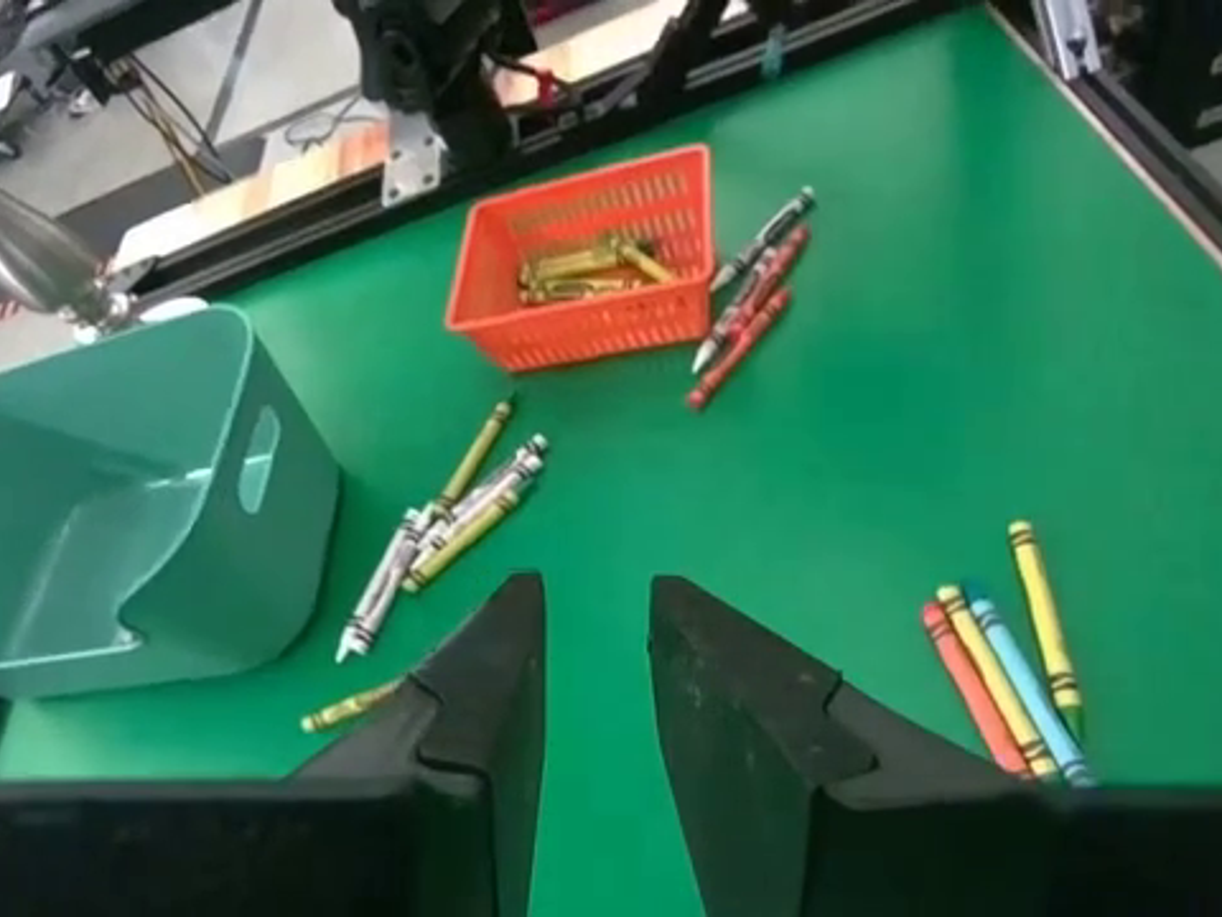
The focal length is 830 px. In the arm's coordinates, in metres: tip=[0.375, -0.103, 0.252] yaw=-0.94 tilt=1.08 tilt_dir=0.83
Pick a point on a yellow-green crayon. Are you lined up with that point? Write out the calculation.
Yellow-green crayon: pixel (1029, 561)
Spot straight below the gripper: below the image
Gap right in the image ≈ 0.116 m
Gap up in the image ≈ 0.125 m
Image right, in the arm's axes = (cos(yaw), sin(yaw)) = (cos(-0.94), sin(-0.94)) = (0.590, -0.808)
Image up, in the arm's axes = (-sin(yaw), cos(yaw)) = (0.808, 0.590)
Move = gap right × image right + gap up × image up = 0.116 × (0.590, -0.808) + 0.125 × (0.808, 0.590) = (0.169, -0.020) m
Target = tip + move = (0.375, -0.103) + (0.169, -0.020) = (0.544, -0.123) m
Length of the move = √(0.169² + (-0.020)²) = 0.170 m
Lined up (within 0.02 m)? 0.170 ≥ 0.02, so no
